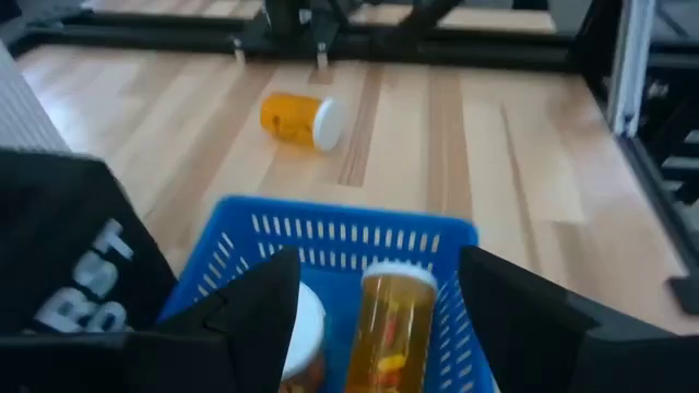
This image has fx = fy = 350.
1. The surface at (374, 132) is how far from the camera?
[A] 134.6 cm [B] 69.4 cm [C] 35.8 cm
[C] 35.8 cm
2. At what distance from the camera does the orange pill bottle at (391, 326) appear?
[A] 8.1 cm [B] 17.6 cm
[B] 17.6 cm
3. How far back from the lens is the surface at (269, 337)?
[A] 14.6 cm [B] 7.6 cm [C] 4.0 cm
[B] 7.6 cm
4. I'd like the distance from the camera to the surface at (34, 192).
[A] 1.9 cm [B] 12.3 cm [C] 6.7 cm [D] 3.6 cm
[B] 12.3 cm
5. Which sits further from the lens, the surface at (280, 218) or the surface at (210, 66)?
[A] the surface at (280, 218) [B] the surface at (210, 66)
[B] the surface at (210, 66)
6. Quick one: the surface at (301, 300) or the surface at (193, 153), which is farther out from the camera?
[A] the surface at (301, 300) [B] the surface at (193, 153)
[B] the surface at (193, 153)
